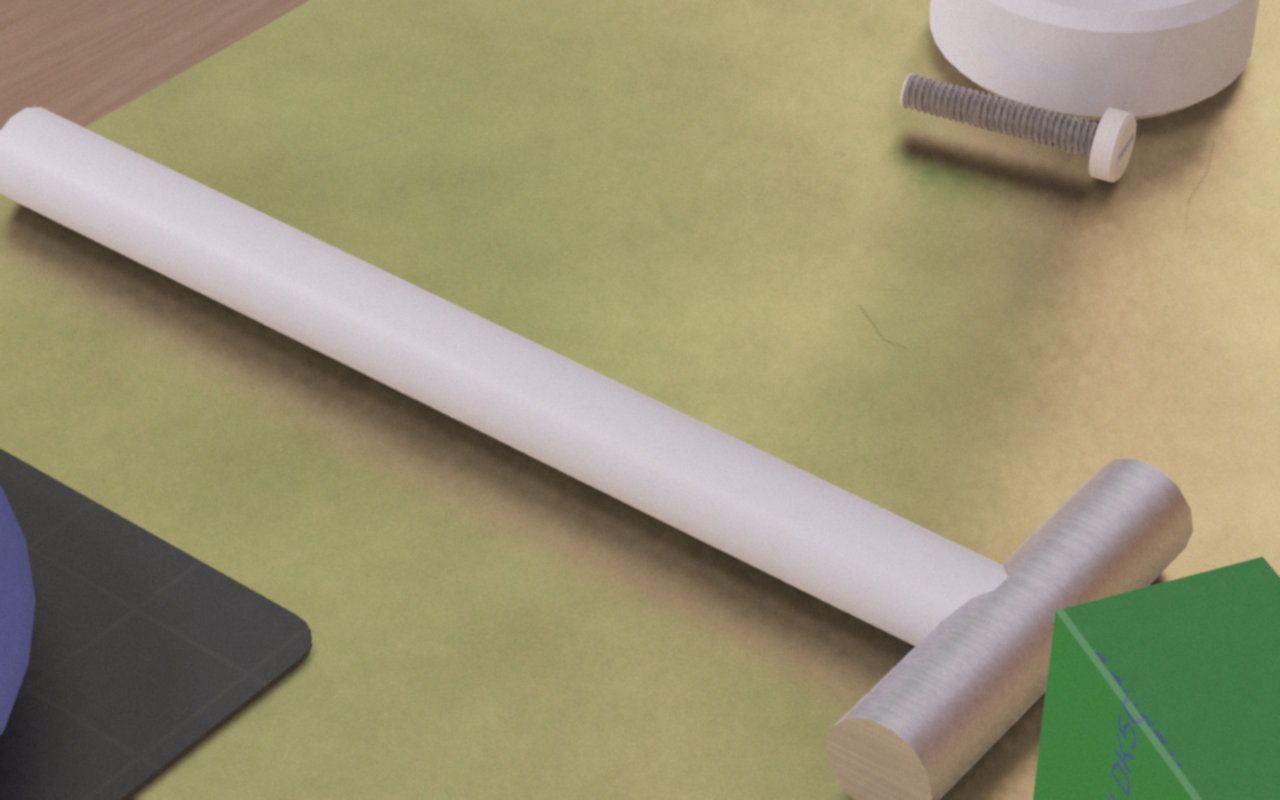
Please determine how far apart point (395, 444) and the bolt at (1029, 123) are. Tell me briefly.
Straight line: 20.5 centimeters.
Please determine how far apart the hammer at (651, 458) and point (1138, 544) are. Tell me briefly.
Straight line: 11.3 centimeters.
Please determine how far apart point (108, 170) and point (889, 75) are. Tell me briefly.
Straight line: 22.3 centimeters.
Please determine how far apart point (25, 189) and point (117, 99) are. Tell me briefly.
Straight line: 174.7 centimeters.
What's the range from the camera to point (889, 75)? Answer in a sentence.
The camera is 102.4 centimeters from point (889, 75).
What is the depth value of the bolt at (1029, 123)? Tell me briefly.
Roughly 98.7 centimeters from the viewpoint.
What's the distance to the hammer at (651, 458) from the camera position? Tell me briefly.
85.7 centimeters from the camera.
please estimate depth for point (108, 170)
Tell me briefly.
About 93.8 centimeters.
